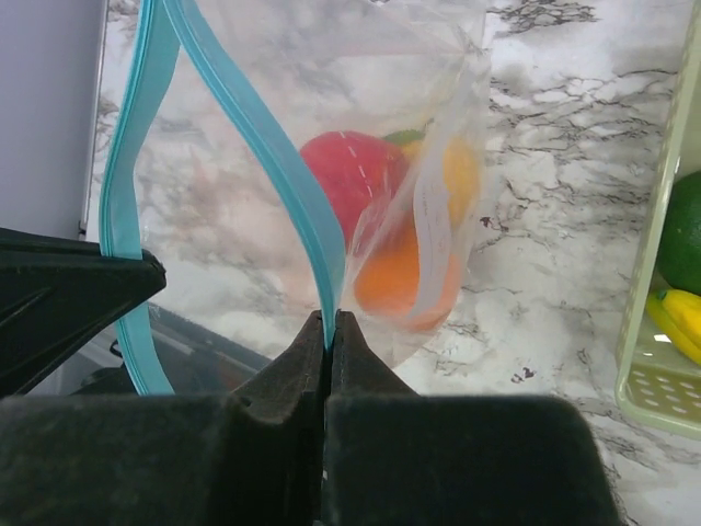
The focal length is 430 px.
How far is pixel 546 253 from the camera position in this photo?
355 mm

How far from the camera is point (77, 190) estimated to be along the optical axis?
621mm

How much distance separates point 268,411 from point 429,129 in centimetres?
35.0

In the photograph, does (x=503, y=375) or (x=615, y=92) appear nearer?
(x=615, y=92)

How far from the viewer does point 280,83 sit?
17.37 inches

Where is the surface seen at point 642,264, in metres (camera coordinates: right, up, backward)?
(0.181, 0.001, -0.266)

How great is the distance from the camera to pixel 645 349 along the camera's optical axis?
0.328 meters

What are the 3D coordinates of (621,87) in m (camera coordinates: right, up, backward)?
(0.202, 0.135, -0.320)

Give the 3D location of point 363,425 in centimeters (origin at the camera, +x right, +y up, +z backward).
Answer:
(0.1, -1.2, -3.2)

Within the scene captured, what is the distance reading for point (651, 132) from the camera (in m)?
0.315

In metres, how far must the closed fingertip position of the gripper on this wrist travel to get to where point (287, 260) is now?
0.320

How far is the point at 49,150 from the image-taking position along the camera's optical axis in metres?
0.575

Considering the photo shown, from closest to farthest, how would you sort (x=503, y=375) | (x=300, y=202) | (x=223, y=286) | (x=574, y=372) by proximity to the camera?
(x=300, y=202)
(x=574, y=372)
(x=503, y=375)
(x=223, y=286)

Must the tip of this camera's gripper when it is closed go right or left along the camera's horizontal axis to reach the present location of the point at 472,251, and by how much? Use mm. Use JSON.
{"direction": "right", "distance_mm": 111}

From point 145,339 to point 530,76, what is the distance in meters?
0.339

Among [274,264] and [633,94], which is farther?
[274,264]

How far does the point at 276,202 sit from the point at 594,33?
318 mm

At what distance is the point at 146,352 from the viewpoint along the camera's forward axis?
17.4 cm

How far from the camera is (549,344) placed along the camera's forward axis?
14.22 inches

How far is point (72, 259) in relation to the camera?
0.146 m

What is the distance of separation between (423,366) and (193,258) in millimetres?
300

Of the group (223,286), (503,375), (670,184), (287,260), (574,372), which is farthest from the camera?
(223,286)

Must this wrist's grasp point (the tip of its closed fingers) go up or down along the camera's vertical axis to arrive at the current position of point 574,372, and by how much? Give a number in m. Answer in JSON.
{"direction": "down", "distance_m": 0.069}

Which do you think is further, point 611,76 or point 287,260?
point 287,260

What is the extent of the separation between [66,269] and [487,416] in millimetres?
154

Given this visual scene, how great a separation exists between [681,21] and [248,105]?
0.351 metres

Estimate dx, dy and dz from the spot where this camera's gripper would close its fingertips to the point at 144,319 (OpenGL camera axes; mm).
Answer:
(-79, -2, -24)
